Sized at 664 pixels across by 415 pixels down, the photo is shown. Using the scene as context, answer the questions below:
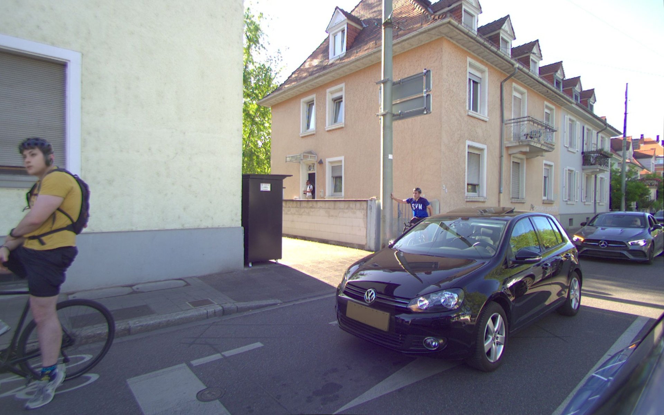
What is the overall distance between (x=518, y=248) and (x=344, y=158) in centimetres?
1192

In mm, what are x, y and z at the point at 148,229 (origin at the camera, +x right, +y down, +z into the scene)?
(-3169, 440, 6064)

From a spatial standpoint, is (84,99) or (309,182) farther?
(309,182)

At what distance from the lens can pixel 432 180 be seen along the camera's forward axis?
12.4 meters

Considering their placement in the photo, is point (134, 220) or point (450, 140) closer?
point (134, 220)

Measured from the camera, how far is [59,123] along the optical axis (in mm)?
5375

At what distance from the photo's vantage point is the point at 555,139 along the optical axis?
63.2ft

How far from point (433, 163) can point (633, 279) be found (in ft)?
21.3

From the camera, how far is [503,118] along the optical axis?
49.7ft

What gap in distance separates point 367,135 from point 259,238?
343 inches

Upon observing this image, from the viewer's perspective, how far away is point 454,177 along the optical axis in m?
12.6

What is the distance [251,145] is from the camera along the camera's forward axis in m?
28.3

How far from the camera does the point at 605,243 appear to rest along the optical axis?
9.60 metres

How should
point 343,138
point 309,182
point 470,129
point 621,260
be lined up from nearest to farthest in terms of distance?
point 621,260, point 470,129, point 343,138, point 309,182

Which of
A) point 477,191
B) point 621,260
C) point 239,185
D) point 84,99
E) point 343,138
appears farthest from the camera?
point 343,138

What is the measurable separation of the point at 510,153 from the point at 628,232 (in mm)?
6894

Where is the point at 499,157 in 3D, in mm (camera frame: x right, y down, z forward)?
(7450, -1920, 14913)

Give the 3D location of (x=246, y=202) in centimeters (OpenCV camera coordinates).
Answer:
(-178, -2, 753)

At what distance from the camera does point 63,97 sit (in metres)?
5.42

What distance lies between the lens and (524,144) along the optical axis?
15.3 meters

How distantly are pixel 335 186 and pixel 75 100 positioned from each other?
12476 millimetres

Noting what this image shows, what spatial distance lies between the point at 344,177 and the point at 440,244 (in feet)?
35.4
